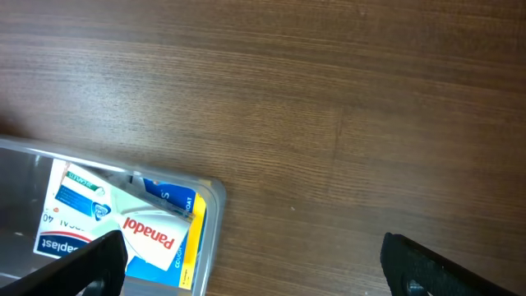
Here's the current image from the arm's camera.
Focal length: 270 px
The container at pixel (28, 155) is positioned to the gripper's left.
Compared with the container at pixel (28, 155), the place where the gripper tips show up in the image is lower.
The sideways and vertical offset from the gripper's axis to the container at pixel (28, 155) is 27.4 centimeters left and 6.7 centimeters down.
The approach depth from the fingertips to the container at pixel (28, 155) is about 20.4 centimeters.
